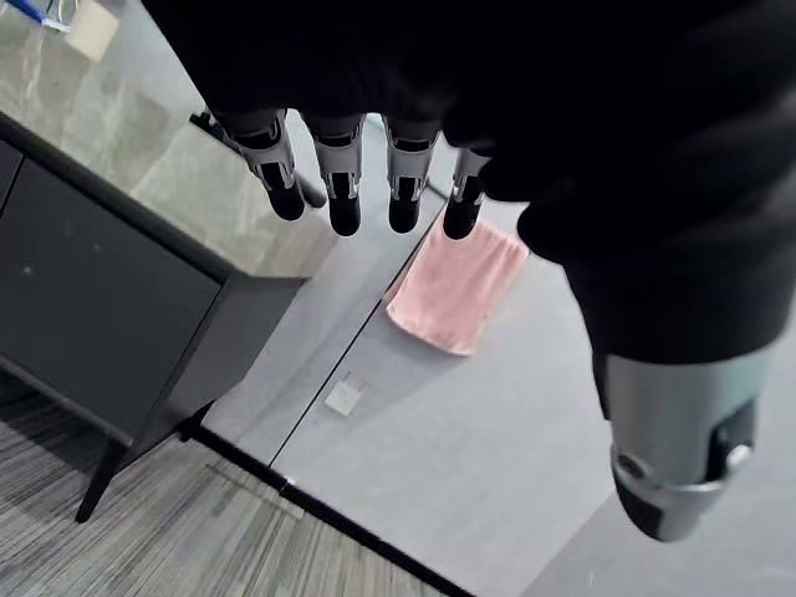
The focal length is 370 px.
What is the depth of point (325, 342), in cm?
101.3
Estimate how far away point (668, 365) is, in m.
0.068
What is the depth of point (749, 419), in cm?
7.2
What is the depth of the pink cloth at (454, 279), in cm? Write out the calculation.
Real size ≈ 34.3 cm
Opposite edges: (420, 339), (488, 222)
Apparent size = √((488 − 420)² + (339 − 222)²) = 135 px
Depth = focal length × real size / apparent size = 370 × 34.3 / 135 = 94.0 cm
